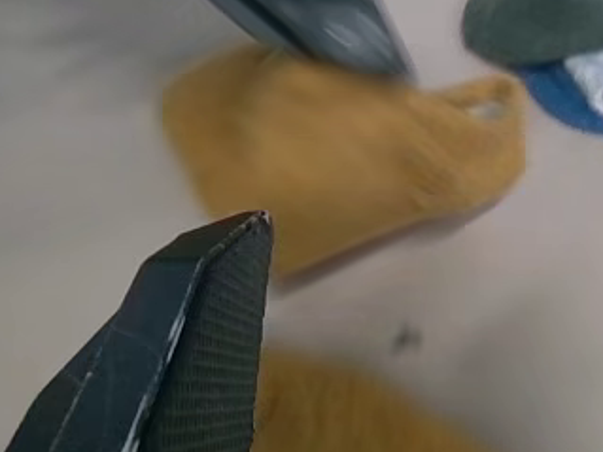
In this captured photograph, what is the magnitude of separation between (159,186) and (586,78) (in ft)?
0.498

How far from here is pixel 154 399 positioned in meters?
0.066

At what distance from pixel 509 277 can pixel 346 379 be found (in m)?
0.062

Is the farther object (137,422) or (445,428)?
(445,428)

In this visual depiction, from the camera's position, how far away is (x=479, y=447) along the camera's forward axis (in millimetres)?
173

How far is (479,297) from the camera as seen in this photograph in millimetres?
206

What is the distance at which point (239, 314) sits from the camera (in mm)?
90

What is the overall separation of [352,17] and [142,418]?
5.12 inches

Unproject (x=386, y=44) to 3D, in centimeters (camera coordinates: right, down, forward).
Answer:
(2.1, -4.5, 18.0)

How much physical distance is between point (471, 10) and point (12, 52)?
170 millimetres

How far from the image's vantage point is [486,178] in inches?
8.39

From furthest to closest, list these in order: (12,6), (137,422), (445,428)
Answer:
(12,6)
(445,428)
(137,422)

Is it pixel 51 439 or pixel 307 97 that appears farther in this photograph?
pixel 307 97

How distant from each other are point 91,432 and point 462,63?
0.241 metres

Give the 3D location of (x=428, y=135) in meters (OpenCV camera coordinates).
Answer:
(0.033, -0.024, 0.190)

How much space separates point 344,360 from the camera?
0.626 feet

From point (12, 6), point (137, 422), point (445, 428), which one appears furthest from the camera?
point (12, 6)

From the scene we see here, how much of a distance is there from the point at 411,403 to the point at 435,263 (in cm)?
4.8

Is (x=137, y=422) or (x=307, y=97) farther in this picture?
(x=307, y=97)

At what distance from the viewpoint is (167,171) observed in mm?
226

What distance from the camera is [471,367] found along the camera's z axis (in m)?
0.192

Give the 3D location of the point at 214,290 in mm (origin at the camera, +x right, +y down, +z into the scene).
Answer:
(-9, 7, 80)

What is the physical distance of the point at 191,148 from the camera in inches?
8.58
